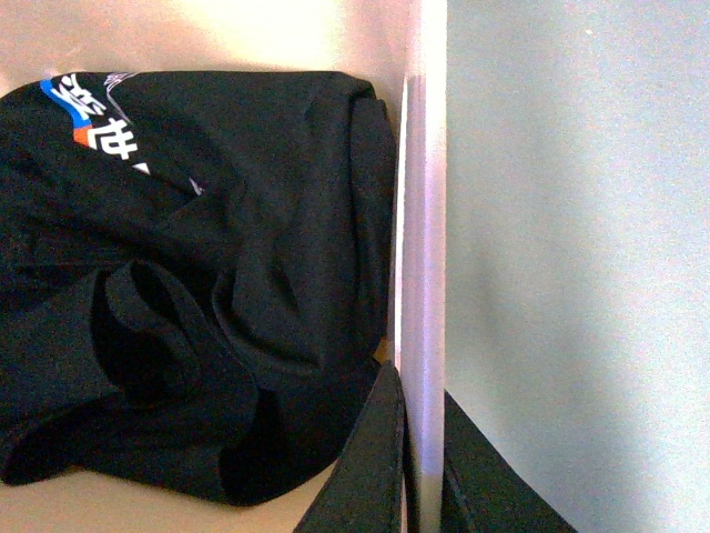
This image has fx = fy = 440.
**Question:** If I'm looking through this camera, how far away is the spot at pixel (541, 268), in centimeters?
**Answer:** 30.8 centimeters

**Question:** Compute the depth of the spot at pixel (196, 365) in camera coordinates. [centimeters]
**Answer:** 24.9 centimeters

**Question:** Distance, the spot at pixel (212, 245) to the spot at pixel (505, 396), in centimeters?
**Answer:** 21.4 centimeters

